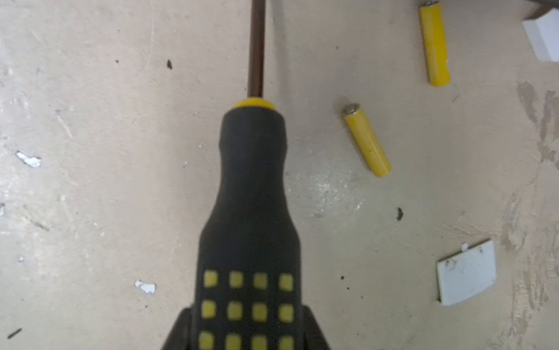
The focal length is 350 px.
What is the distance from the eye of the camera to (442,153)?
0.235m

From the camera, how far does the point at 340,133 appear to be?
0.200m

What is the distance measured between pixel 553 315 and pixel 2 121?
0.422 m

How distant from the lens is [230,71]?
0.164 meters

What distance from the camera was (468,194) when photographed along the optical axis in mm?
255

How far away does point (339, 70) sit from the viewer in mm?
187

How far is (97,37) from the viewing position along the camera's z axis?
0.450 ft

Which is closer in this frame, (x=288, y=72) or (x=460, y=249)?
(x=288, y=72)

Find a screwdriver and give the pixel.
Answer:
[250, 203]

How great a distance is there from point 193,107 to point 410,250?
0.555 feet

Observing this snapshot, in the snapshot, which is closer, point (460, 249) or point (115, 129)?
point (115, 129)

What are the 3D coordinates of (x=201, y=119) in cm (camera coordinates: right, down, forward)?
(-3.8, -2.5, 16.6)

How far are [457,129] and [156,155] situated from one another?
184 mm

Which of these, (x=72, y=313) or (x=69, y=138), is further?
(x=72, y=313)

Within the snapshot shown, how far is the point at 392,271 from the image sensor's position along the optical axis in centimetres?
24.9

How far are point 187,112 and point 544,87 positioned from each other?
24.1 cm

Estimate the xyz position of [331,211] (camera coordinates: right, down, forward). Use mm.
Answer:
(29, 18, 214)

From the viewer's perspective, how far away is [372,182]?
0.220 meters
